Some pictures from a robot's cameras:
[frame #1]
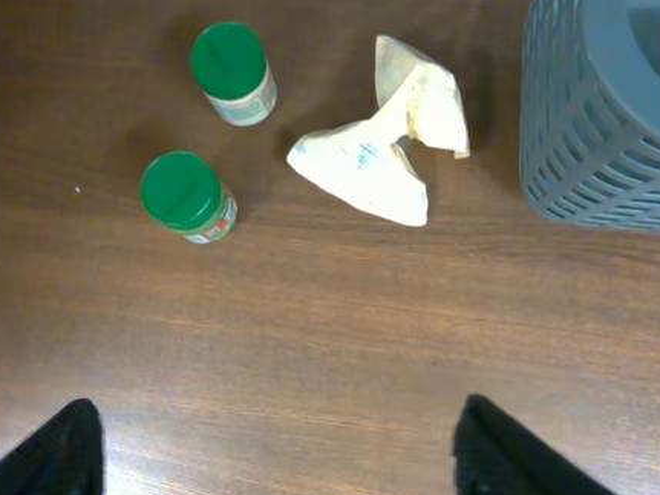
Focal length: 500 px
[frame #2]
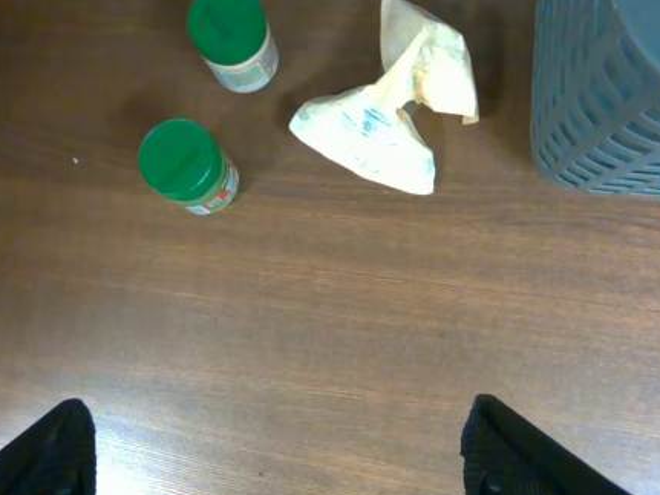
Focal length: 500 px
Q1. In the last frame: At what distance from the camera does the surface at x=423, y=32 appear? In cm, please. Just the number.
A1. 40.6

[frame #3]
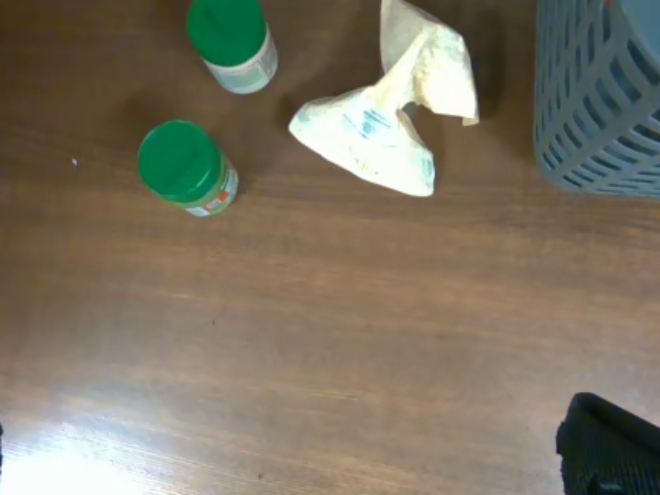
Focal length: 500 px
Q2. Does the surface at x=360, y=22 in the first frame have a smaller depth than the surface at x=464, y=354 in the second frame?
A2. No

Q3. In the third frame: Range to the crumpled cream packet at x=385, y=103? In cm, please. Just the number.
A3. 41.7

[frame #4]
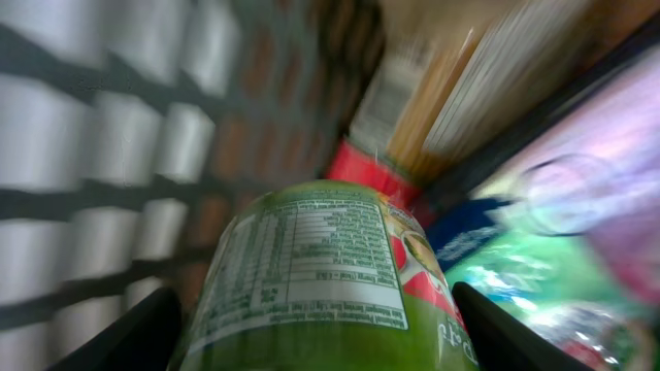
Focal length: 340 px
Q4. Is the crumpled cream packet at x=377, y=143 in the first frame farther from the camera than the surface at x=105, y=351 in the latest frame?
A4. Yes

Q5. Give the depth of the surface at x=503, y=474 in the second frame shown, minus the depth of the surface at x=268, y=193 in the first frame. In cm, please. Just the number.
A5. -41.8

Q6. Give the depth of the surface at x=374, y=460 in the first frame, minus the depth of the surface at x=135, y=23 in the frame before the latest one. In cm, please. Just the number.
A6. -8.1

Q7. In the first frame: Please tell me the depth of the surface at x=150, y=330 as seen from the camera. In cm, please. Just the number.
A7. 48.3

